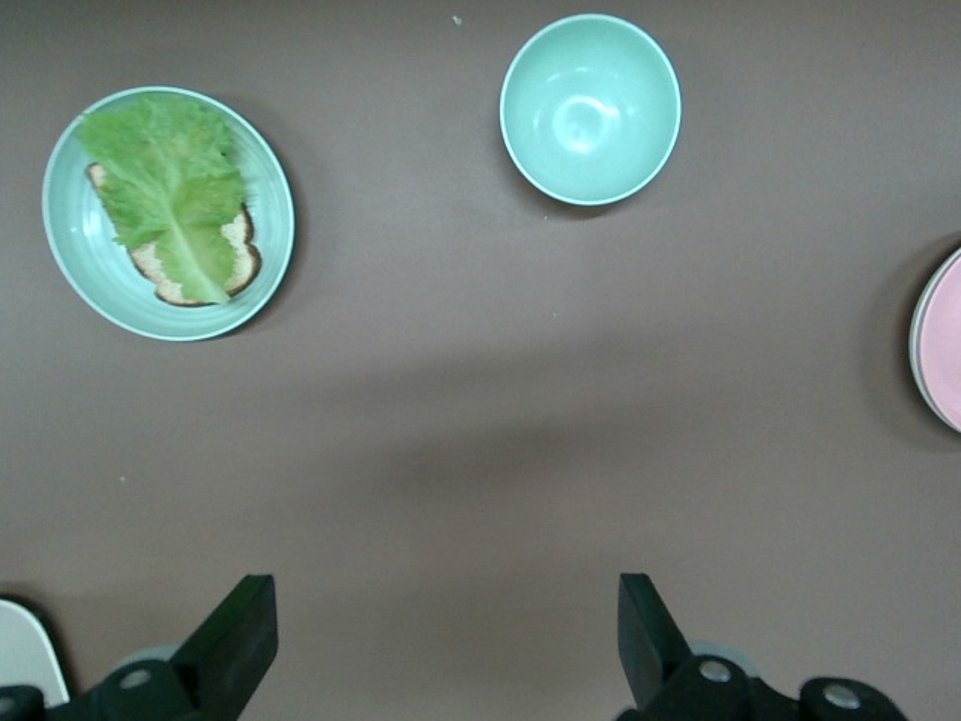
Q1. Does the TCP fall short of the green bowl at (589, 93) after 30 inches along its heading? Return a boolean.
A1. False

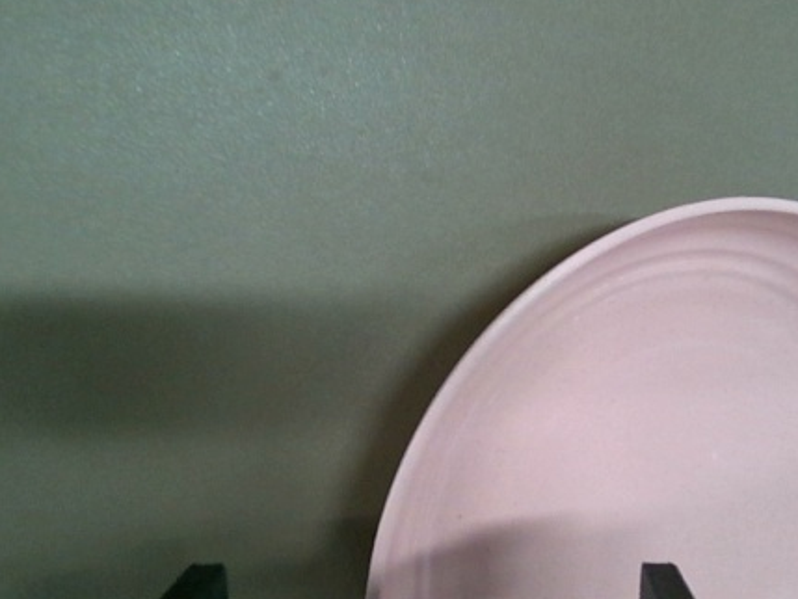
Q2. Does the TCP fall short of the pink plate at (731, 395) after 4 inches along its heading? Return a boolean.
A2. False

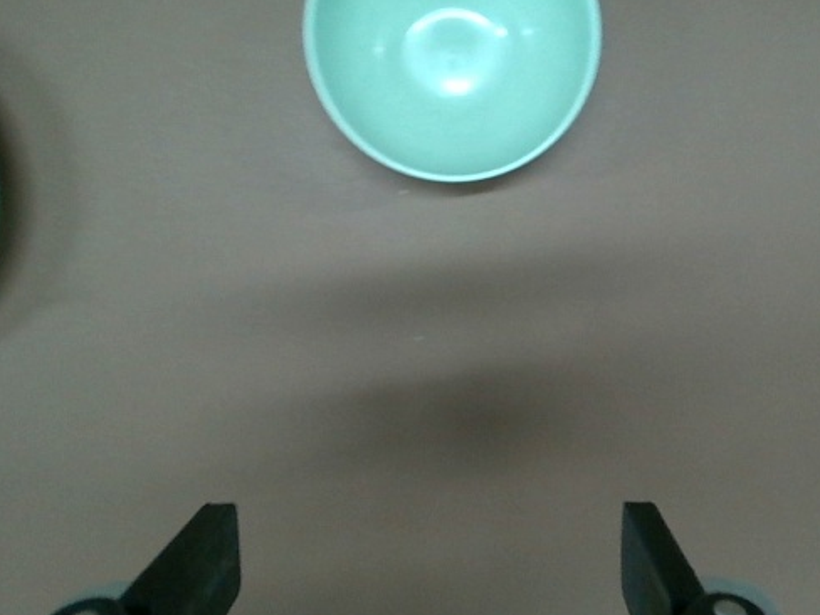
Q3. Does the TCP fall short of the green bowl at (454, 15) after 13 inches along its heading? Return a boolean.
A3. False

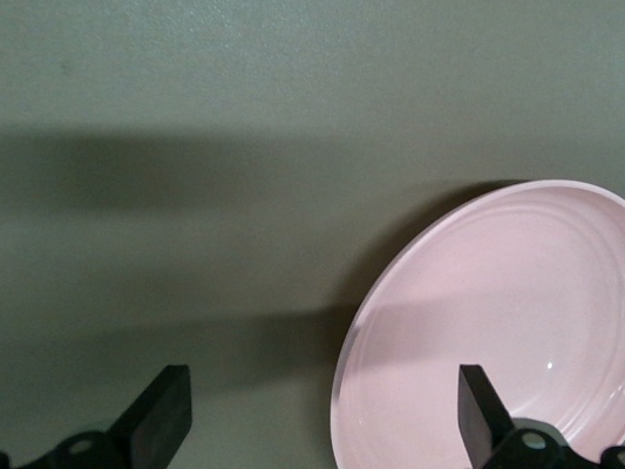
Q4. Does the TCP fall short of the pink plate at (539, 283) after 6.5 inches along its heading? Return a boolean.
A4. False

